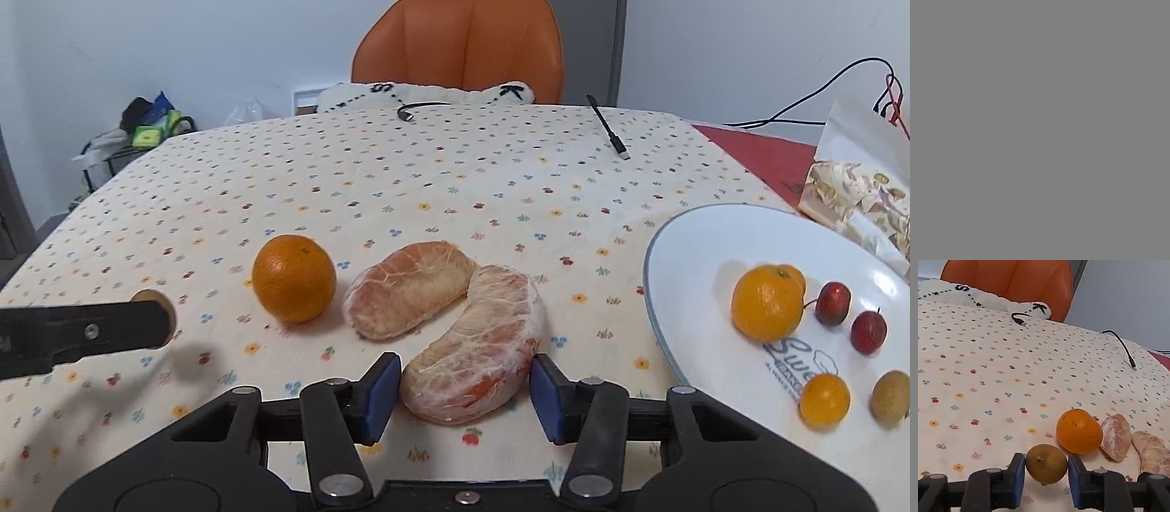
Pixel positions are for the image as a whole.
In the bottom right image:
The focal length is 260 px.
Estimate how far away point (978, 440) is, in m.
0.21
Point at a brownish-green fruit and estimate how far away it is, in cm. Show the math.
Position in the image: (1046, 463)
Edges: (1046, 444), (1046, 485)
Size in the image = 485 - 444 = 41 px
True size: about 2.5 cm
Depth = focal length * true size / size in the image = 260 * 2.5 / 41 = 15.9 cm
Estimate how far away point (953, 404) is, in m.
0.23
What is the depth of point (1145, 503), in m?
0.09
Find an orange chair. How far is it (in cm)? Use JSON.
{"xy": [1009, 270], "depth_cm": 87.2}
